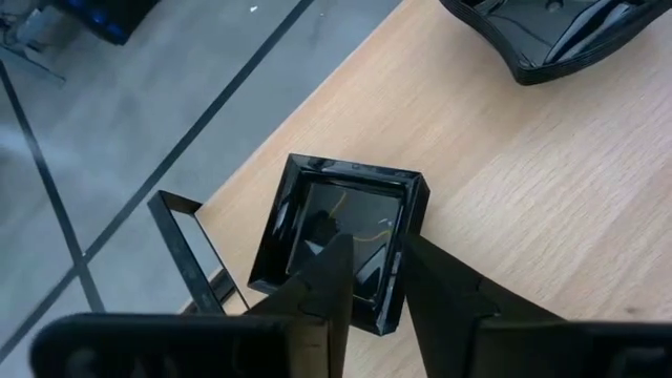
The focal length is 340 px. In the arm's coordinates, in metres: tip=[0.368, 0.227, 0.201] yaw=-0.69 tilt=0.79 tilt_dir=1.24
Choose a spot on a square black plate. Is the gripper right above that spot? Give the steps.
Square black plate: at (339, 197)
Spot straight below the gripper: (383, 261)
Error right in the picture ≈ -0.017 m
Error up in the picture ≈ 0.026 m
Picture right, in the arm's axes = (cos(yaw), sin(yaw)) = (cos(-0.69), sin(-0.69)) = (0.771, -0.637)
Picture up, in the arm's axes = (-sin(yaw), cos(yaw)) = (0.637, 0.771)
Move = error right × picture right + error up × picture up = -0.017 × (0.771, -0.637) + 0.026 × (0.637, 0.771) = (0.003, 0.031) m
New position = tip + move = (0.368, 0.227) + (0.003, 0.031) = (0.371, 0.258) m
Length of the move = √(0.003² + 0.031²) = 0.031 m
Lined up (within 0.02 m)? 0.031 ≥ 0.02, so no
